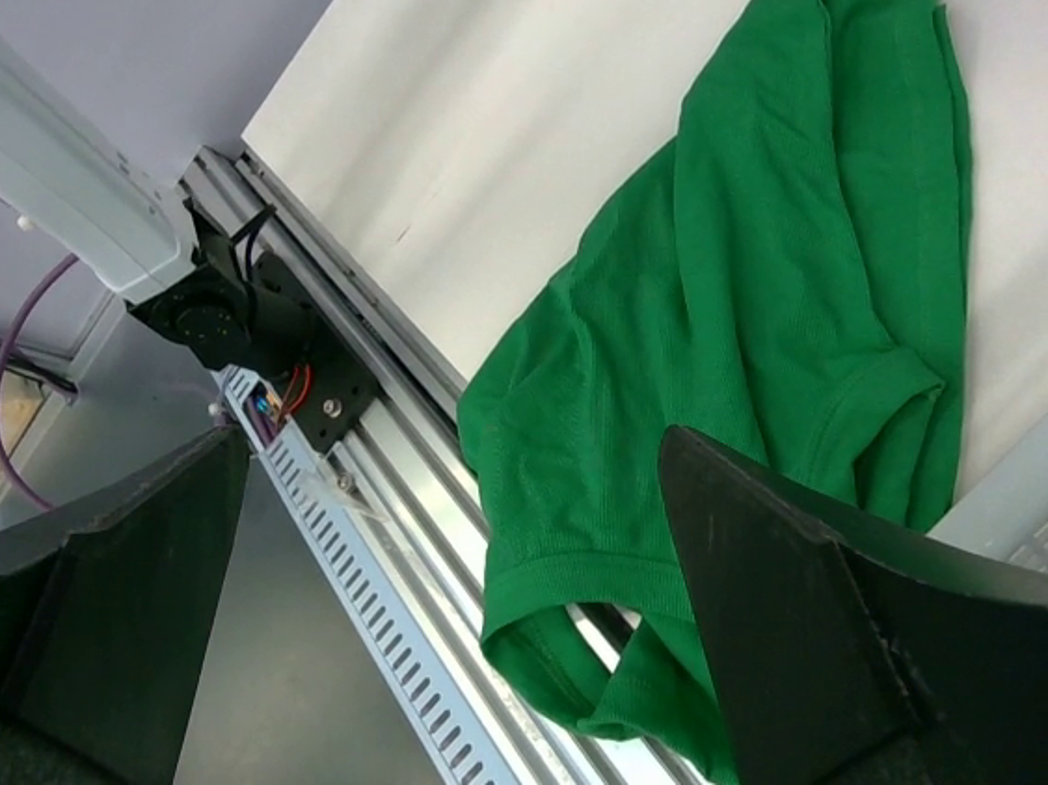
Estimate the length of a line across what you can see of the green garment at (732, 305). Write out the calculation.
Real size ≈ 21.1 cm
Edge pixels: (604, 211), (955, 471)
Apparent size = √((955 - 604)² + (471 - 211)²) = 437 px
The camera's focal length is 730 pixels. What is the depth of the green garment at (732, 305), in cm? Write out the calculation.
Distance from the camera = focal length × real size / apparent size = 730 × 21.1 / 437 = 35.2 cm
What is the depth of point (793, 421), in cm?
33.3
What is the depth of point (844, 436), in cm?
31.5
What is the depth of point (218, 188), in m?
0.728
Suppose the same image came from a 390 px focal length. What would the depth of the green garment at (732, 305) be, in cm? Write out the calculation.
Distance from the camera = focal length × real size / apparent size = 390 × 21.1 / 437 = 18.8 cm
